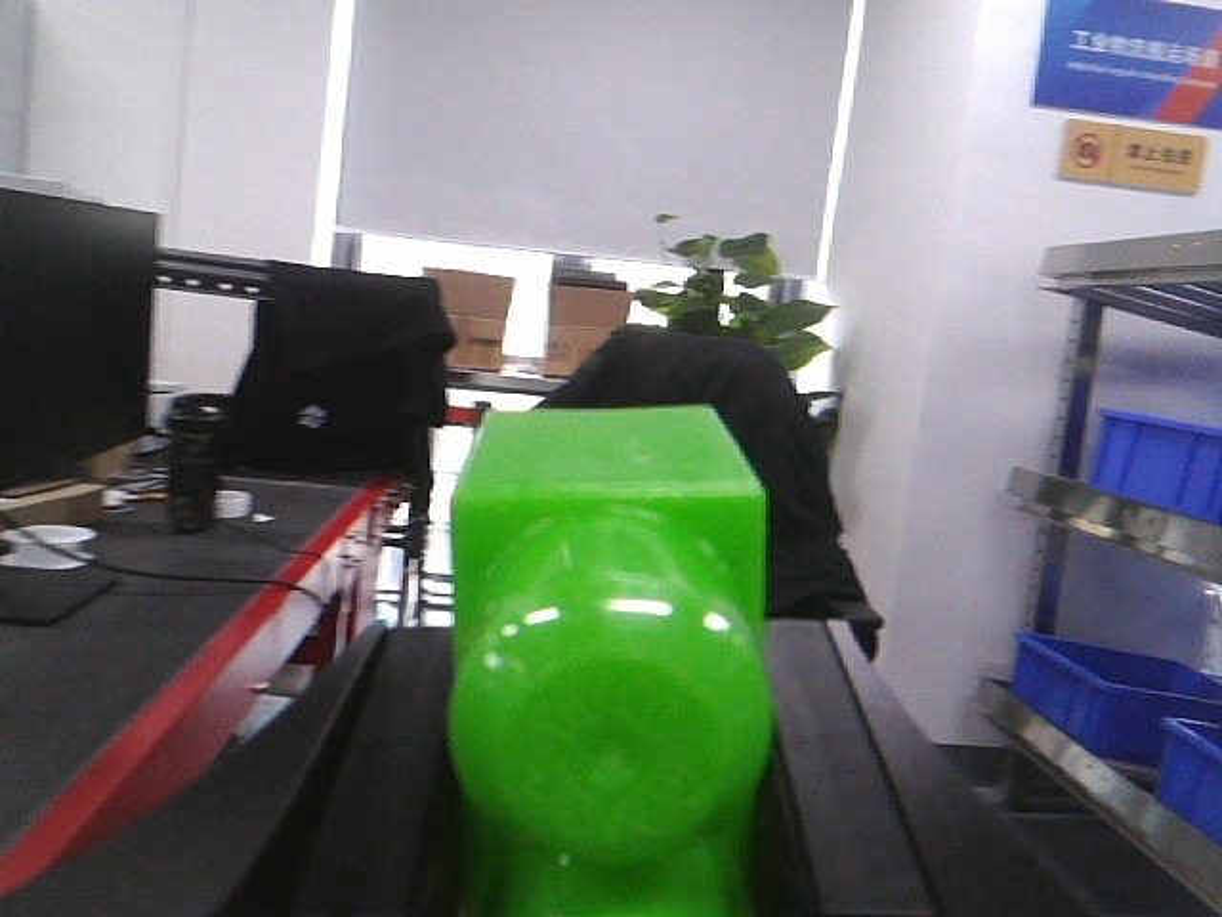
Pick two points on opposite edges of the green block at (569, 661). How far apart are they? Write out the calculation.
Real size ≈ 2.9 cm
Edge pixels: (453, 661), (764, 661)
Size in the image = 764 - 453 = 311 px
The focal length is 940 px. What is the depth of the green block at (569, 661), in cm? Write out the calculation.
Depth = focal length × real size / size in the image = 940 × 2.9 / 311 = 8.8 cm
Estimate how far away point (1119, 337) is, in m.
2.27
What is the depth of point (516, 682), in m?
0.08
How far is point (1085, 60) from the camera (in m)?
2.16
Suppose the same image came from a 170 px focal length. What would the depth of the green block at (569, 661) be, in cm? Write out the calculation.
Depth = focal length × real size / size in the image = 170 × 2.9 / 311 = 1.6 cm
